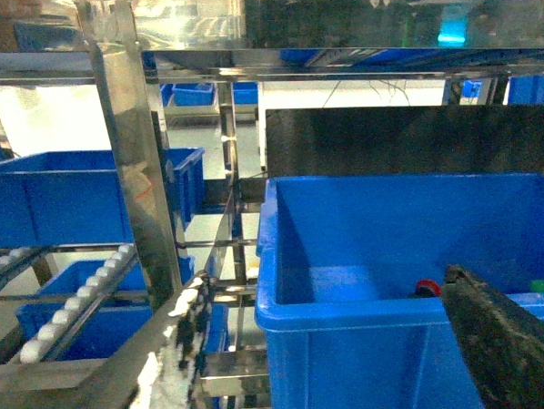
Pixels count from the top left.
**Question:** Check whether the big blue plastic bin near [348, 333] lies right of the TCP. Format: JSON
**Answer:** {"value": true}

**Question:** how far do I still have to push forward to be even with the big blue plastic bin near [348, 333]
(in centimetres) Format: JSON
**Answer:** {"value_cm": 11.8}

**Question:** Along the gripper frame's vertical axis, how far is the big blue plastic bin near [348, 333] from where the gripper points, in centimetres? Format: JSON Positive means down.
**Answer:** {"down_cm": 16.6}

